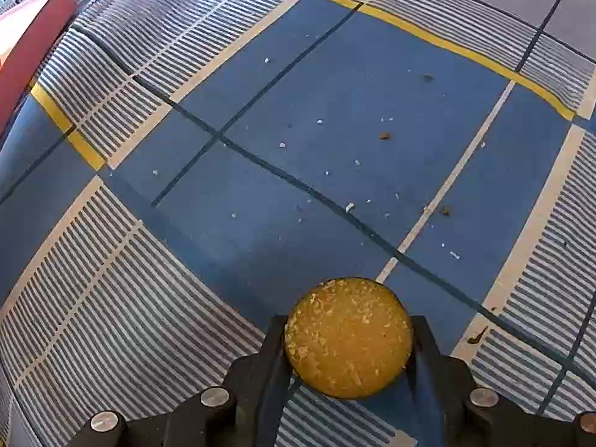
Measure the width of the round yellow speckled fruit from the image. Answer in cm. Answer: 3.5 cm.
